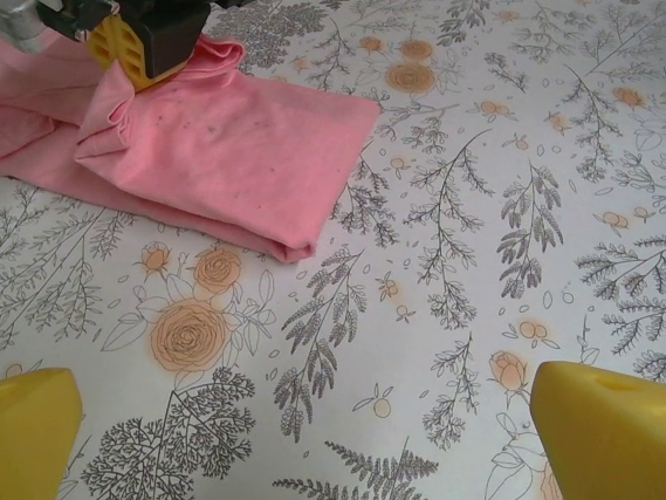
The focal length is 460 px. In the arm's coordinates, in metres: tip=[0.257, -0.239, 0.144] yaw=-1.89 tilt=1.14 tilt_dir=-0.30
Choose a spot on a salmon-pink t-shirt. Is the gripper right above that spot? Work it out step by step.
Salmon-pink t-shirt: pixel (246, 162)
Where the gripper would land: (319, 492)
Error right in the picture ≈ -0.036 m
Error up in the picture ≈ 0.165 m
Picture right, in the arm's axes = (cos(yaw), sin(yaw)) = (cos(-1.89), sin(-1.89)) = (-0.314, -0.949)
Picture up, in the arm's axes = (-sin(yaw), cos(yaw)) = (0.949, -0.314)
Move = error right × picture right + error up × picture up = -0.036 × (-0.314, -0.949) + 0.165 × (0.949, -0.314) = (0.168, -0.018) m
Goal = tip + move = (0.257, -0.239) + (0.168, -0.018) = (0.425, -0.257) m
Distance to move = √(0.168² + (-0.018)²) = 0.169 m
Lined up (within 0.02 m)? 0.169 ≥ 0.02, so no
